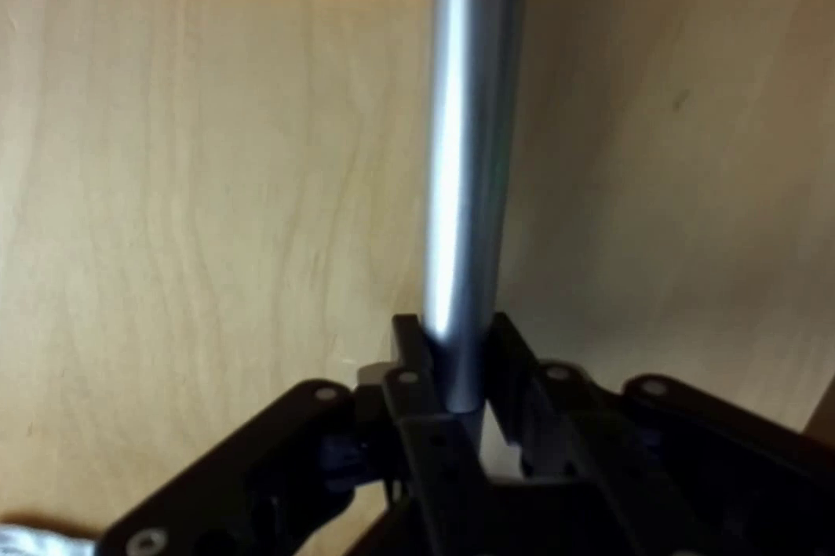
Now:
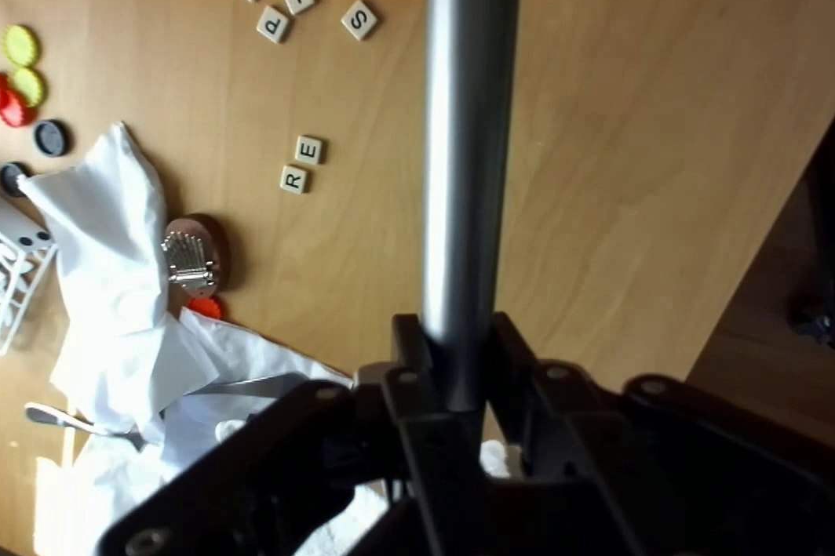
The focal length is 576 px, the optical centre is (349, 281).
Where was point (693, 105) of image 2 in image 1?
[634, 285]
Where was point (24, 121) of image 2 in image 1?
out of view
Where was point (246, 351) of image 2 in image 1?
out of view
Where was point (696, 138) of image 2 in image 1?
[642, 344]
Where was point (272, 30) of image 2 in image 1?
out of view
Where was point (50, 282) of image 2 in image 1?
out of view
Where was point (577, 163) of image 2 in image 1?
hidden
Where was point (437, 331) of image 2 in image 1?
moved
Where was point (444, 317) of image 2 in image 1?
moved
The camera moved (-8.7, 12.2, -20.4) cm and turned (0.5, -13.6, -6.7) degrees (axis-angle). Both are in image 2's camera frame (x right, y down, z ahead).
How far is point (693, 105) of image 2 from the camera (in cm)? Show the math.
In image 1: (634, 285)
Lens distortion: small
With the camera's turn undone = (634, 285) rotated by (-0.5, 13.6, 6.7) degrees = (828, 339)
Shift in y = 339 − 105 = 234 px
Pixels from centre = 339 − 281 = 58 px
Depth = (focal length × move down − pixels from centre × move ahead) ÷ shift = (576 × 12.2 − 58 × (-20.4)) ÷ 234 = (7027.2 − (-1183.2)) ÷ 234 = 8210.4 ÷ 234 = 35.1 cm
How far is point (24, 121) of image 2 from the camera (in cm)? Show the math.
In image 1: out of view, so can't triangulate
Depth by eye ≈ 49.3 cm
